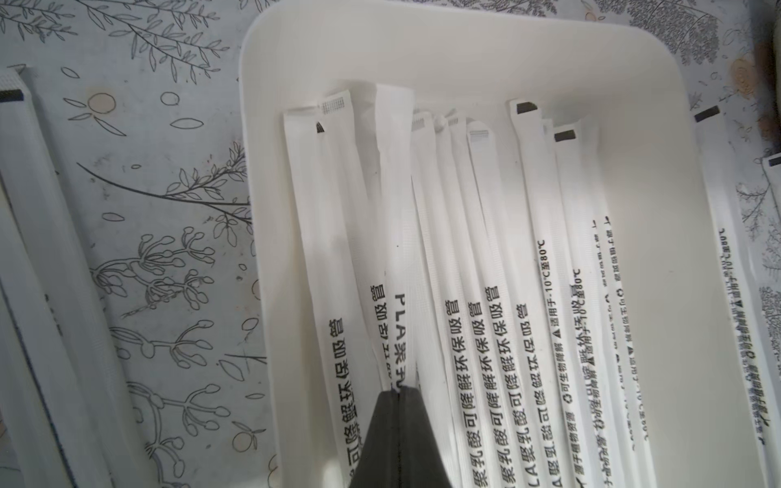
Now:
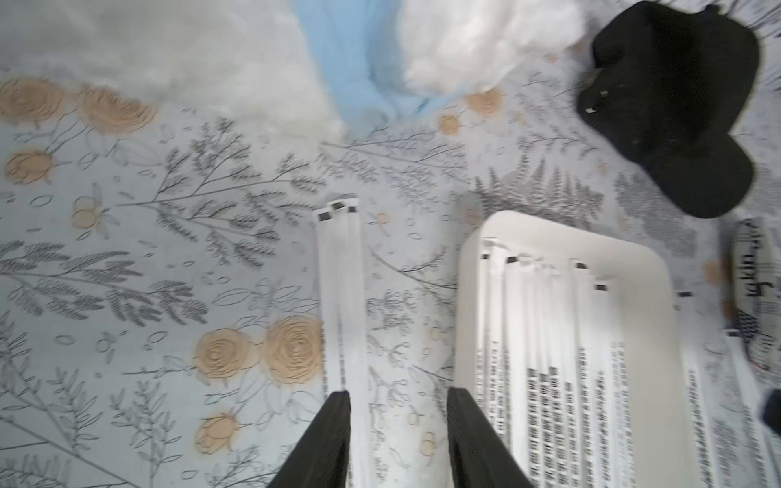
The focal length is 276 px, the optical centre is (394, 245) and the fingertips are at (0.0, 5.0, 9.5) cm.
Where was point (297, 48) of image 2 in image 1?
out of view
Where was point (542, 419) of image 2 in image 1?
[481, 375]
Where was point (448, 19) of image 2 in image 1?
out of view
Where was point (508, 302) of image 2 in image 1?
[387, 197]
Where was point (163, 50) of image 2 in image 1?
out of view
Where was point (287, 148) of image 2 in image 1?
out of view
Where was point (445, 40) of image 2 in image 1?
out of view
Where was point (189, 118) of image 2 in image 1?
out of view
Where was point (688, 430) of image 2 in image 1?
[726, 315]
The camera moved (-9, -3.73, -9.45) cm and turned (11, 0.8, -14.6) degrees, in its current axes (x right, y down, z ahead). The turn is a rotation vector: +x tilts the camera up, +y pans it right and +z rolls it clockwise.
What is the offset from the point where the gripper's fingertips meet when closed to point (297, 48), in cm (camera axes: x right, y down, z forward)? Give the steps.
Same point in image 1: out of view, so can't triangulate
Depth by eye ≈ 12.6 cm
Right of the camera ≈ -4.5 cm
Down from the camera ≈ -8.5 cm
Offset = (right, down, depth) − fingertips = (-4.5, -8.5, 12.6) − (0.0, 5.0, 9.5) = (-4.5, -13.5, 3.1) cm
Between the fingers? no
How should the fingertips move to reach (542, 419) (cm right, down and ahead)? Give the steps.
Same point in image 1: (481, 375)
Lens distortion: small
With the camera's turn undone = (481, 375) rotated by (-11, -0.8, 14.6) degrees = (440, 467)
Disparity in x = 440 − 542 = -102 px
Pixels from centre = 440 − 394 = 46 px
Depth = (focal length × move right − pixels from centre × move ahead) / disparity = (276 × (-9) − 46 × (-9.45)) / (-102) = (-2484 − (-434.7)) / (-102) = -2049.3 / (-102) = 20.1 cm
Right of the camera ≈ 10.8 cm
Down from the camera ≈ 12.0 cm
Offset = (right, down, depth) − fingertips = (10.8, 12.0, 20.1) − (0.0, 5.0, 9.5) = (10.8, 7.0, 10.6) cm
Between the fingers? no
